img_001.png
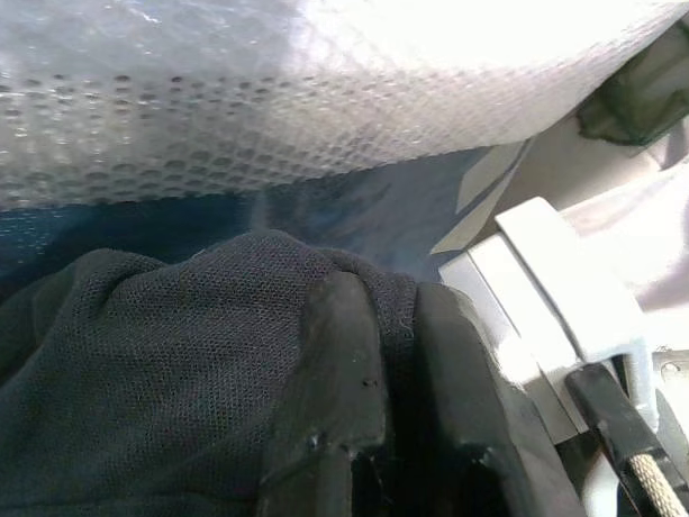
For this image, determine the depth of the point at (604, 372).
Its depth is about 8.9 cm.

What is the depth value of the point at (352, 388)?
Roughly 6.0 cm from the viewpoint.

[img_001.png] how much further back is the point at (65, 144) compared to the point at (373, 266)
It's 4.4 cm farther away.

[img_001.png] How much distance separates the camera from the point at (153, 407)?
Looks like 9.7 cm.

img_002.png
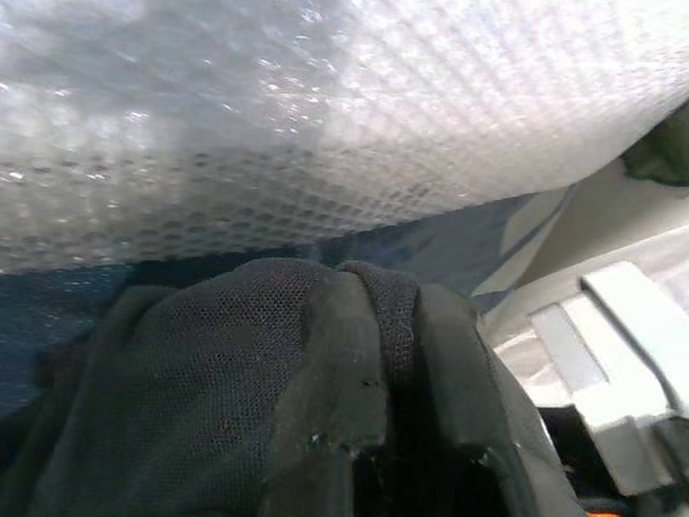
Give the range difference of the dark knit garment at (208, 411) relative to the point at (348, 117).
Depth difference is -5.3 cm.

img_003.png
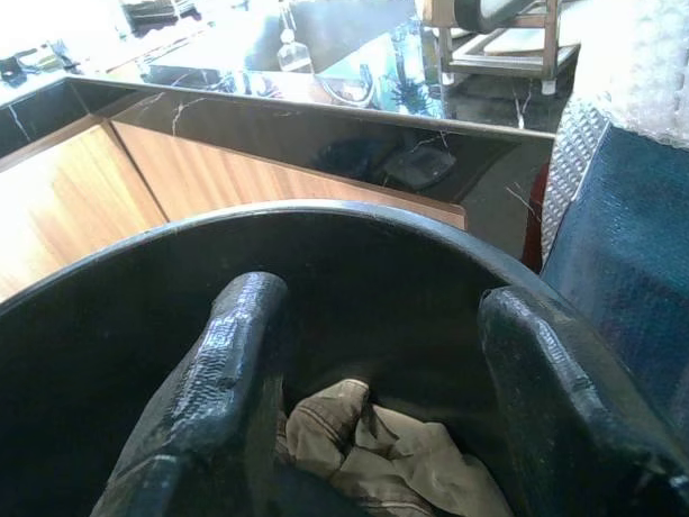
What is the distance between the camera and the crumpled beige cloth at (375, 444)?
26.0 cm, roughly.

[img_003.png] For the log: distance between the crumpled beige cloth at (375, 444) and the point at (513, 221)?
They're about 25.6 cm apart.

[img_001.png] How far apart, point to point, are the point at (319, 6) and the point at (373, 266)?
Just about 8.5 cm.

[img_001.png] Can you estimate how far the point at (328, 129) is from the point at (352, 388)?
The distance is about 15.5 cm.

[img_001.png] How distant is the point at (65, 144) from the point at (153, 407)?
The distance is about 9.2 cm.

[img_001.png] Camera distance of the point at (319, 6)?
13.2 cm from the camera.

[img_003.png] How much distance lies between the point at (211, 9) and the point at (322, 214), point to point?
I'd say 118.9 cm.

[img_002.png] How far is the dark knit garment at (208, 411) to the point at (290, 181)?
Roughly 9.6 cm.

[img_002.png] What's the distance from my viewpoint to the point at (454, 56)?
Somewhere near 14.6 cm.

